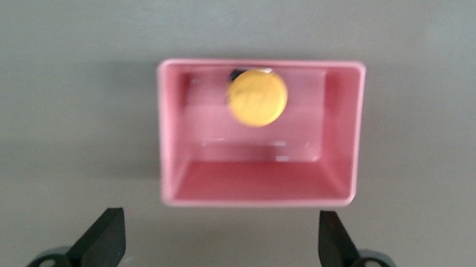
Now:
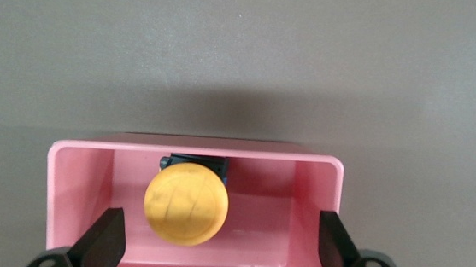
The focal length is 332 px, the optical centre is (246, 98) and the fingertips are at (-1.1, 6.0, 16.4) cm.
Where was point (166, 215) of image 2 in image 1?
[245, 103]
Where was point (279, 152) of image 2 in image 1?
[314, 60]
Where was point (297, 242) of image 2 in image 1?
[328, 138]
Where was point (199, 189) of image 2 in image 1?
[268, 85]
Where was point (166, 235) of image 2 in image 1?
[246, 117]
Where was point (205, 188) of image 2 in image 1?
[272, 84]
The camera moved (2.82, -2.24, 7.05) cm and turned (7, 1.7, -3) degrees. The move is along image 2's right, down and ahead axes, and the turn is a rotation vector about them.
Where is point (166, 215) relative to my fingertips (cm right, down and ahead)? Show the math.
Match in image 1: (245, 103)
Lens distortion: small
Corrected for the turn = (245, 103) rotated by (-7, -1.7, 3) degrees = (234, 144)
Parallax in y = 144 − 215 = -71 px
Pixels from centre = 144 − 98 = 46 px
Depth = (focal length × move down − pixels from centre × move ahead) ÷ parallax = (332 × (-2.24) − 46 × 7.05) ÷ (-71) = (-743.68 − 324.3) ÷ (-71) = -1067.98 ÷ (-71) = 15.0 cm
Right of the camera = (x − centre x) × depth ÷ focal length = (166 − 246) × 15.0 ÷ 332 = -3.6 cm
Down from the camera = (y − centre y) × depth ÷ focal length = (215 − 98) × 15.0 ÷ 332 = 5.3 cm
Offset = (right, down, depth) − fingertips = (-3.6, 5.3, 15.0) − (-1.1, 6.0, 16.4) = (-2.5, -0.7, -1.4) cm
Would closing now pinch that exact spot? maybe
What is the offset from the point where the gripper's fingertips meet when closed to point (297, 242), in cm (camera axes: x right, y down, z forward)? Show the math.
Match in image 1: (328, 138)
Lens distortion: small
Corrected for the turn = (328, 138) rotated by (-7, -1.7, 3) degrees = (316, 184)
Parallax in y = 184 − 242 = -58 px
Pixels from centre = 184 − 98 = 86 px
Depth = (focal length × move down − pixels from centre × move ahead) ÷ parallax = (332 × (-2.24) − 86 × 7.05) ÷ (-58) = (-743.68 − 606.3) ÷ (-58) = -1349.98 ÷ (-58) = 23.3 cm
Right of the camera = (x − centre x) × depth ÷ focal length = (297 − 246) × 23.3 ÷ 332 = 3.6 cm
Down from the camera = (y − centre y) × depth ÷ focal length = (242 − 98) × 23.3 ÷ 332 = 10.1 cm
Offset = (right, down, depth) − fingertips = (3.6, 10.1, 23.3) − (-1.1, 6.0, 16.4) = (4.7, 4.1, 6.9) cm
Would closing now pinch that exact spot? no
